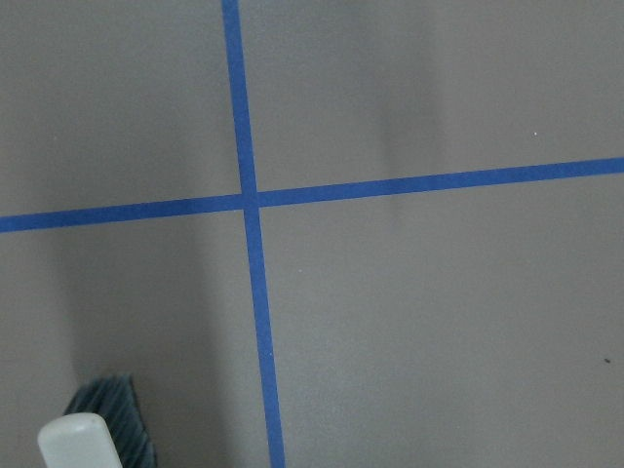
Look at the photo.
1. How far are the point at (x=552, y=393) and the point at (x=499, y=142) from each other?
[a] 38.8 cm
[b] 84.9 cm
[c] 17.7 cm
c
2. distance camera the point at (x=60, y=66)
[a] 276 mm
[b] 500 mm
a
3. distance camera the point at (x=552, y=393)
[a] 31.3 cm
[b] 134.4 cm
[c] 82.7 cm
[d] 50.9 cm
a
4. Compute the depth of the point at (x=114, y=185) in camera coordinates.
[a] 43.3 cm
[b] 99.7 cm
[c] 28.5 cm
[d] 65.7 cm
c
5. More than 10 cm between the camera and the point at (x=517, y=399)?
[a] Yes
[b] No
a
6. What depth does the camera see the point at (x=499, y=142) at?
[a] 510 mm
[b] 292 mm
b
